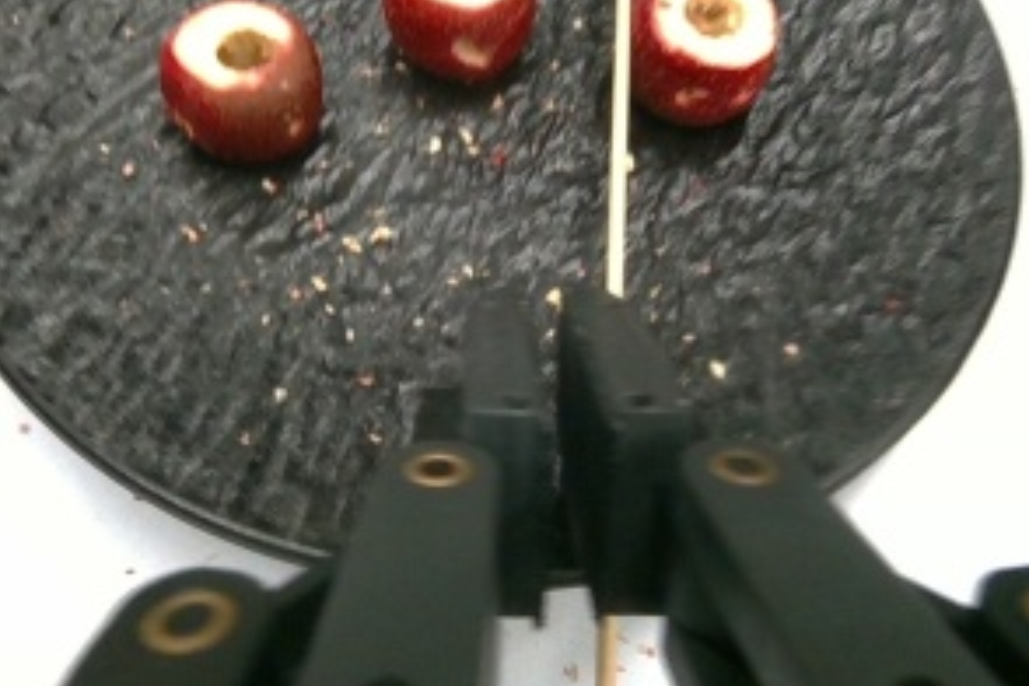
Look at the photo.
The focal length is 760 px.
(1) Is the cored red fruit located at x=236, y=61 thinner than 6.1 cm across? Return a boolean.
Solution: true
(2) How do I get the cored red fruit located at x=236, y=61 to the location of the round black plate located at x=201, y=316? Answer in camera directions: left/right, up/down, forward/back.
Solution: left 0.3 cm, down 4.6 cm, back 1.1 cm
